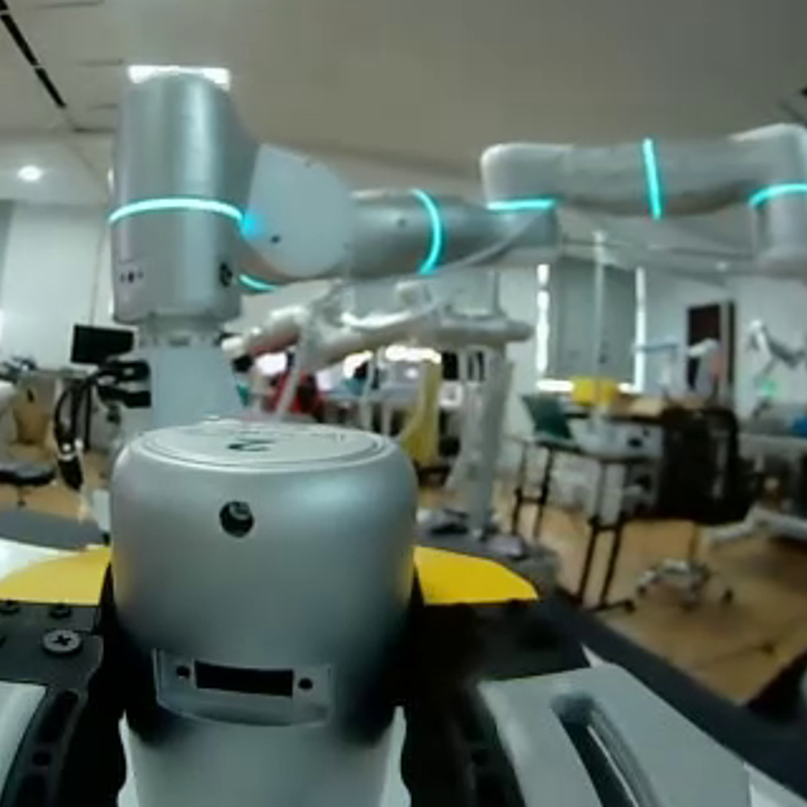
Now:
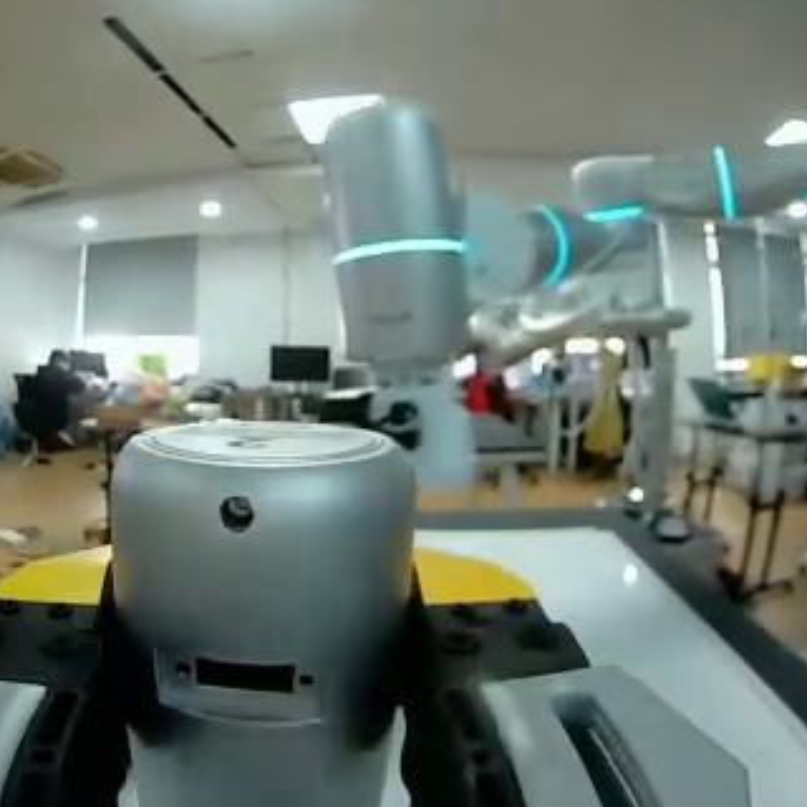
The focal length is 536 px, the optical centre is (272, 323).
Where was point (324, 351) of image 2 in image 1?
[128, 335]
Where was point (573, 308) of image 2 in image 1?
[410, 309]
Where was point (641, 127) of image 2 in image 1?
[495, 143]
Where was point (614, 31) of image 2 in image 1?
[491, 40]
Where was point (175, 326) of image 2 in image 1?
out of view
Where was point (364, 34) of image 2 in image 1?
[225, 0]
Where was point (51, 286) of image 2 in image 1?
out of view
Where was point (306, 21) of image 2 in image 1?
out of view
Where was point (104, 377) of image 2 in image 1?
out of view
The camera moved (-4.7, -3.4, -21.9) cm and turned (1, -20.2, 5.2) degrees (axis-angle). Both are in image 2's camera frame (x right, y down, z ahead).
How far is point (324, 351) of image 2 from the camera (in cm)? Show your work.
Match in image 1: (128, 335)
Lens distortion: small
With the camera's turn undone = (128, 335) rotated by (-1, 20.2, -5.2) degrees = (322, 348)
Shift in y = 348 - 351 = -3 px, too small to triangulate
Estimated depth ≈ 470.4 cm
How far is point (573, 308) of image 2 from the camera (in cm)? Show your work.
Match in image 1: (410, 309)
Lens distortion: too large to triangulate
Estimated depth ≈ 150.3 cm
